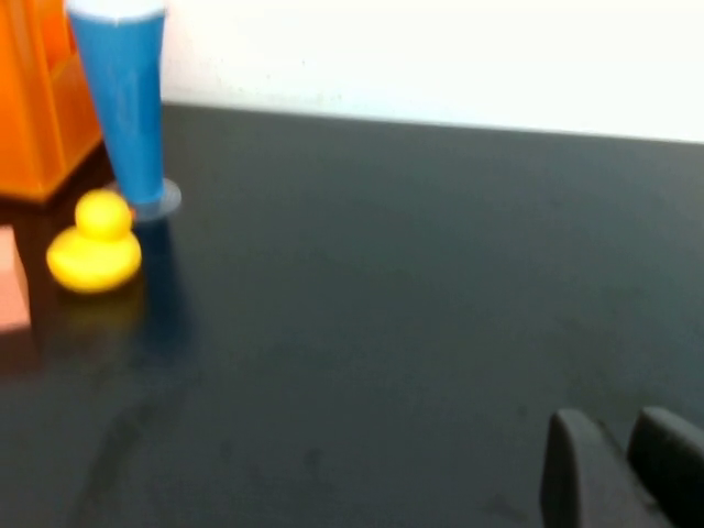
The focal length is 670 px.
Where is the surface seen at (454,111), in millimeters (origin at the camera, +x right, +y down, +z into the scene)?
(92, -147, 589)

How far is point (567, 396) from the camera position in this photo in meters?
0.359

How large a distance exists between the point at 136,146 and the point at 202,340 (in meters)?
0.139

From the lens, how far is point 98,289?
0.390 metres

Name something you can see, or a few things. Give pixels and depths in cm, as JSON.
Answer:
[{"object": "blue cup", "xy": [124, 99], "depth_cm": 39.5}]

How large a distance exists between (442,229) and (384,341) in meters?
0.123

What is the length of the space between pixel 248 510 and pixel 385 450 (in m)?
0.071

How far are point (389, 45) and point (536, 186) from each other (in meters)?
0.168

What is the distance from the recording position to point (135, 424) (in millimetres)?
324

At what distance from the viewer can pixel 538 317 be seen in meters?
0.406

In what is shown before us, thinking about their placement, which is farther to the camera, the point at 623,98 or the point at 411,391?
the point at 623,98

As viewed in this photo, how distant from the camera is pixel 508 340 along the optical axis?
389mm

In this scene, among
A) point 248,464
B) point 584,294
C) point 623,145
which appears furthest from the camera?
point 623,145

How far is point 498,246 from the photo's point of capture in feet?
1.508

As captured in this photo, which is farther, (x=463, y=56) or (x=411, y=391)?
(x=463, y=56)

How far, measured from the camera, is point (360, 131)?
1.874 feet

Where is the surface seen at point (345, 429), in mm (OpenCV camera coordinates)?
(-2, 75, 331)

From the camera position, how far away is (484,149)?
22.26 inches
